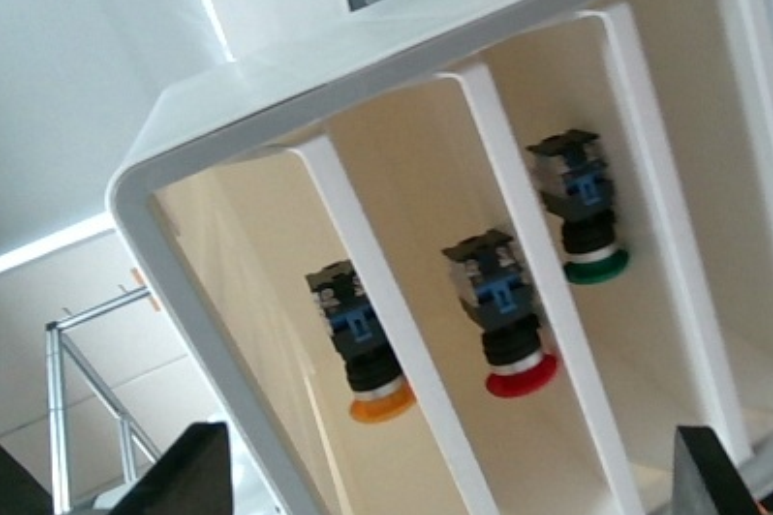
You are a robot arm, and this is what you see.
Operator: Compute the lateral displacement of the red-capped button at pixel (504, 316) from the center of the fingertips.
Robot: Right: 12 millimeters.
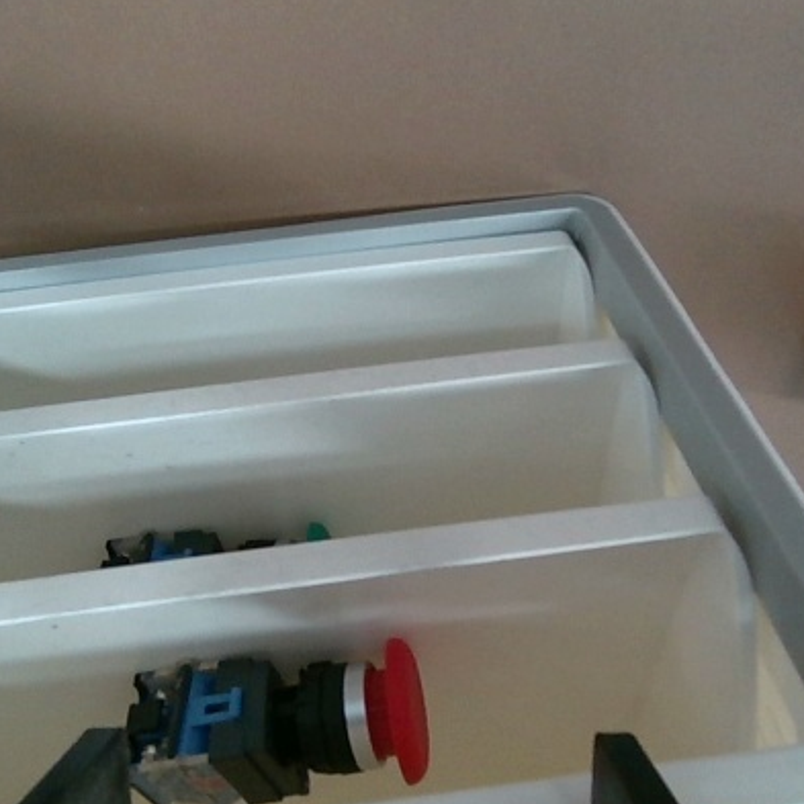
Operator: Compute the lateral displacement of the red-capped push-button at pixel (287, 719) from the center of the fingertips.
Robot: Left: 22 millimeters.
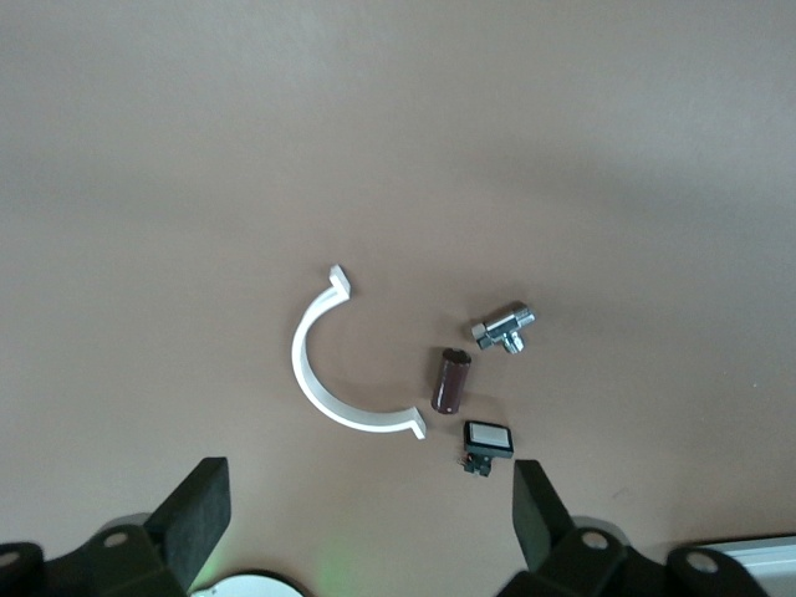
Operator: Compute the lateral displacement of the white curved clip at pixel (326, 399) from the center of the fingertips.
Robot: Left: 68 millimeters.
